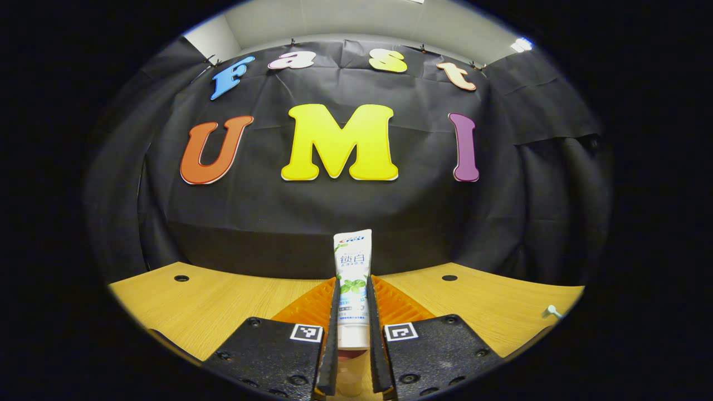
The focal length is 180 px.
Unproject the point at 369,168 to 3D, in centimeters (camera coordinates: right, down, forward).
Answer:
(4.0, -11.3, 46.4)

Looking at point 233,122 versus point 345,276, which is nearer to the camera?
point 345,276

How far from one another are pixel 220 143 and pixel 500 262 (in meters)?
1.142

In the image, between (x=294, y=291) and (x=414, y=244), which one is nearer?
(x=294, y=291)

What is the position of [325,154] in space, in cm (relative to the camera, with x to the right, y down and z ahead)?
(-7.7, -15.2, 44.4)

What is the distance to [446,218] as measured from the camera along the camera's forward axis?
1.733ft

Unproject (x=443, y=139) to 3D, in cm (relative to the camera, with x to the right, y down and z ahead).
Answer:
(31.1, -26.3, 53.0)

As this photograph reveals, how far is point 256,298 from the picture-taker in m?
0.286

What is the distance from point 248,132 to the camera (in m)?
0.423

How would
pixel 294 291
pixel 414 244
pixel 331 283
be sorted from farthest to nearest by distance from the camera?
pixel 414 244
pixel 294 291
pixel 331 283

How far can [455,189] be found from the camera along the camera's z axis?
1.769 ft

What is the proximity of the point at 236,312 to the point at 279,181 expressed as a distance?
361mm

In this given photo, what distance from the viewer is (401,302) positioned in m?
0.098

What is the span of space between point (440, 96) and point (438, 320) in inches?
32.42

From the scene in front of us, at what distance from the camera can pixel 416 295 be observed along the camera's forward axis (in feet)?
1.097

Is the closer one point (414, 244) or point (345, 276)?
point (345, 276)

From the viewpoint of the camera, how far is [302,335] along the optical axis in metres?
0.058

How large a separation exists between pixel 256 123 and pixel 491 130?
90.0 cm

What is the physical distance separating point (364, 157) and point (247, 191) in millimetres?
328

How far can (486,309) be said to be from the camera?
0.707 feet

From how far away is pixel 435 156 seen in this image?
1.705ft

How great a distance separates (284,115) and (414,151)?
422 mm

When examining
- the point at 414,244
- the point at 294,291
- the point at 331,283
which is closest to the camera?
the point at 331,283
